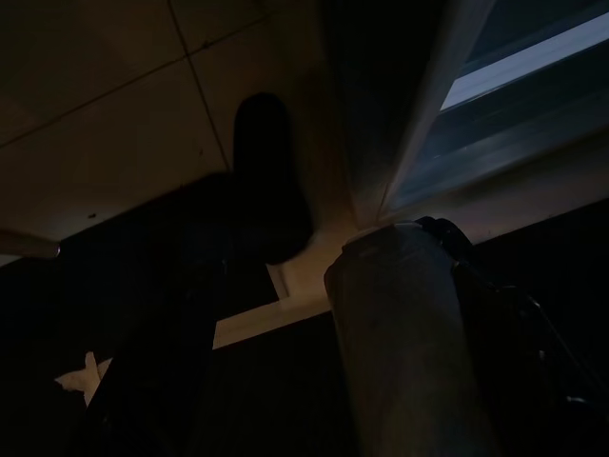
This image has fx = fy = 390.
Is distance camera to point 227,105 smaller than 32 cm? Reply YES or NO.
NO

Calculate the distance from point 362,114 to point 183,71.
roughly 46.3 cm

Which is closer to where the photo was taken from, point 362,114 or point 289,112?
It's point 362,114.

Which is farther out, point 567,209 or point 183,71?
Point 183,71.

